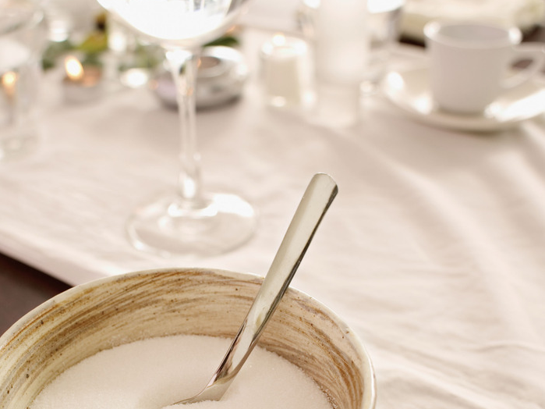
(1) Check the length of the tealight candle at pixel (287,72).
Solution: 46 millimeters.
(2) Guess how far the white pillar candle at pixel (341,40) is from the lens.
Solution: 598 millimeters.
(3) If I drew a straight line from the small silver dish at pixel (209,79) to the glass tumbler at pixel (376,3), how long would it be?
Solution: 114 millimeters.
